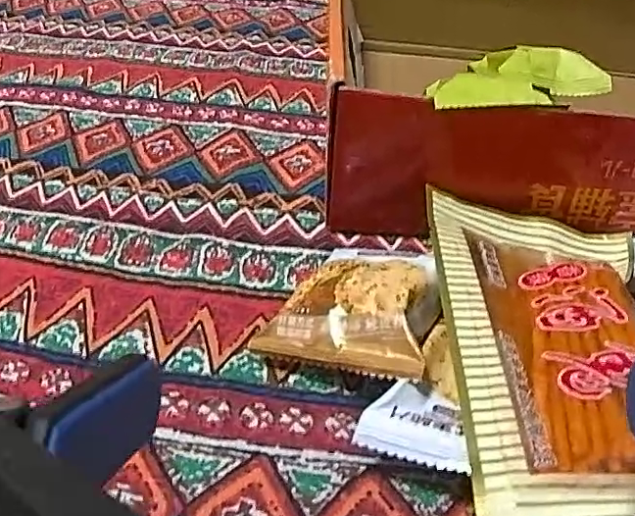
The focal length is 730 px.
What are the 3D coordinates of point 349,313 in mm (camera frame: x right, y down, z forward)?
(10, 18, 242)

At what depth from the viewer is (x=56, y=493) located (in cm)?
7.7

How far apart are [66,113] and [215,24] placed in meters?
0.174

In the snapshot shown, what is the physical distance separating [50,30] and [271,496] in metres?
0.417

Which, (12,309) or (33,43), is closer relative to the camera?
(12,309)

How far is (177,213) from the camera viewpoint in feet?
1.078

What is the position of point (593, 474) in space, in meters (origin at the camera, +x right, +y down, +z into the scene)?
(0.069, 0.057, 0.174)

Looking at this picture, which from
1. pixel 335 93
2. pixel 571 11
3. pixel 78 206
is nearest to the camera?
pixel 335 93

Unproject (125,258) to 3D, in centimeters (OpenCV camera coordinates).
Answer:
(-8.0, 0.1, 30.0)

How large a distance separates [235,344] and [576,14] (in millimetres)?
363

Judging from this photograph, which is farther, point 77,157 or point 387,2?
point 387,2

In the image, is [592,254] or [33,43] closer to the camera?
[592,254]

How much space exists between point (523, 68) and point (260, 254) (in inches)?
6.20

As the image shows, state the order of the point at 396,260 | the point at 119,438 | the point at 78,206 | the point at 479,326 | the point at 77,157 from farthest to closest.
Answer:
the point at 77,157
the point at 78,206
the point at 396,260
the point at 479,326
the point at 119,438

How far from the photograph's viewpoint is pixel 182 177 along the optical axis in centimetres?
35.3

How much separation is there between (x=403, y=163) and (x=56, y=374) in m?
0.161

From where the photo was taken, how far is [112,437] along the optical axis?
0.120m

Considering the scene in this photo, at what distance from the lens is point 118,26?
516mm

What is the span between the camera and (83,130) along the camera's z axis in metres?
0.384

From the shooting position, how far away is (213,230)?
31.8 centimetres

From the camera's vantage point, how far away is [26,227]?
31.1 cm

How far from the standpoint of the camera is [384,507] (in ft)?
0.691

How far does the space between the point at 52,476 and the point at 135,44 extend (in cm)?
45.1
